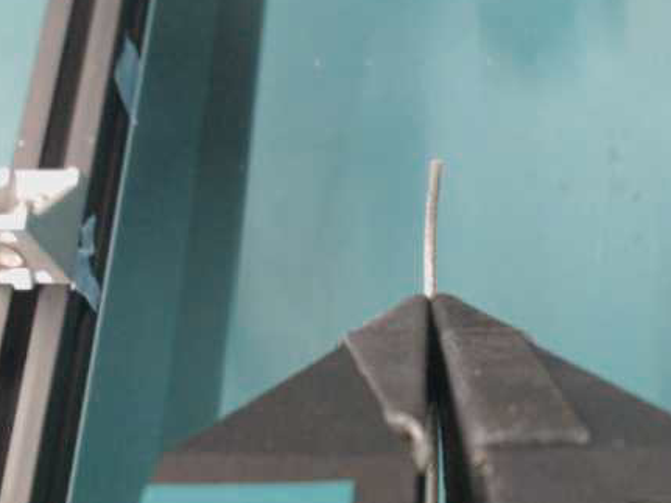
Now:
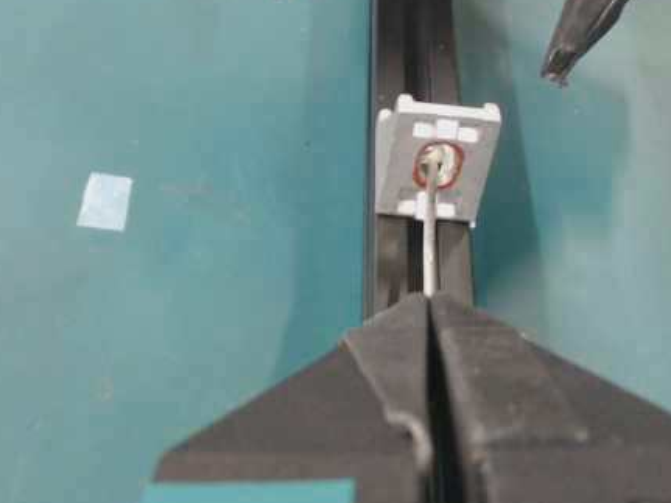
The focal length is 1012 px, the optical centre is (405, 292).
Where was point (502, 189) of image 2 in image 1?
[218, 171]
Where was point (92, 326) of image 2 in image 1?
out of view
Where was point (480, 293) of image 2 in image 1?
[171, 293]
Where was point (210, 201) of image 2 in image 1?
out of view
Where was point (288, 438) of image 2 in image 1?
on the gripper
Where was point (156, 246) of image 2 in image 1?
out of view
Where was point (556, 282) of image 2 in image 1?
[248, 274]
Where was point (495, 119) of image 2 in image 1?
[20, 226]
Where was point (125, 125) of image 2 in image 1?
out of view
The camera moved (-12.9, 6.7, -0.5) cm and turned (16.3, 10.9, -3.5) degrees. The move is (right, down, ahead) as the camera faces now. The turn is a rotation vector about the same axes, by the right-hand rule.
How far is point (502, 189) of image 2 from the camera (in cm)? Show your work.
Match in image 1: (218, 171)
Lens distortion: small
Without the rotation = (218, 171) rotated by (-16.3, -10.9, 3.5) degrees = (6, 445)
Parallax in x = 6 − 502 = -496 px
Pixels from centre = 6 − 405 = -399 px
Depth = (focal length × move right − pixels from centre × move ahead) / parallax = (1012 × (-12.9) − (-399) × (-0.5)) / (-496) = (-13054.8 − 199.5) / (-496) = -13254.3 / (-496) = 26.7 cm
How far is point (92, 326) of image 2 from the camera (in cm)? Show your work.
Match in image 1: out of view, so can't triangulate
Depth by eye ≈ 21.5 cm
